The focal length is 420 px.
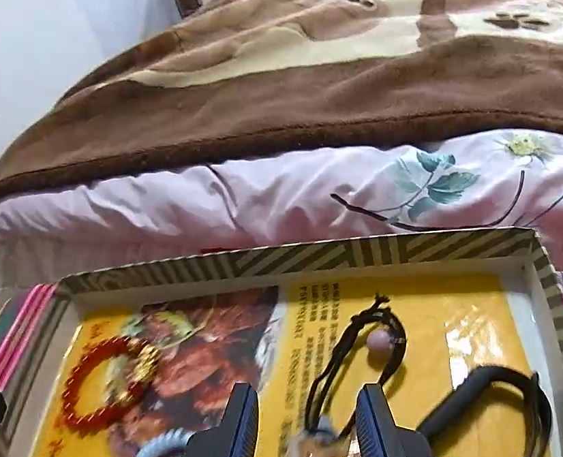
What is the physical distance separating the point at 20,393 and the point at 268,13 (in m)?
0.943

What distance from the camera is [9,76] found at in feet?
4.114

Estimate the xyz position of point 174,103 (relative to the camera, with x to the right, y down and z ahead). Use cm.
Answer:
(-17.7, -21.2, 66.6)

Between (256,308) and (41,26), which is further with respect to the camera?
(41,26)

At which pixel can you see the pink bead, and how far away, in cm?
(378, 343), 19.5 cm

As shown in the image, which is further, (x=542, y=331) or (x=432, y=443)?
(x=542, y=331)

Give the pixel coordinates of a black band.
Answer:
(495, 420)

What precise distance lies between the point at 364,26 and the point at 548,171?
0.545 m

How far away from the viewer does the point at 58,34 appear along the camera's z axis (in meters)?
1.449

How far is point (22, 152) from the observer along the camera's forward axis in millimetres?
641

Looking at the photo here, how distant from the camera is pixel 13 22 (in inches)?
48.63

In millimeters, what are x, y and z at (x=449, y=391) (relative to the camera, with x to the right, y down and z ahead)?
(80, 76, 177)

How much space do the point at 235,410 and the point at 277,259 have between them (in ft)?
0.481

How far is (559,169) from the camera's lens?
332mm

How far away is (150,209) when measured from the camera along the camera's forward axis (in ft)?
1.650

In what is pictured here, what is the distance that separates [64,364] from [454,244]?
27.6 centimetres

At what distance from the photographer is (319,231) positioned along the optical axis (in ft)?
1.381

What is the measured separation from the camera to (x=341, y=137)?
461mm

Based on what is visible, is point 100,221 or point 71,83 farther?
point 71,83
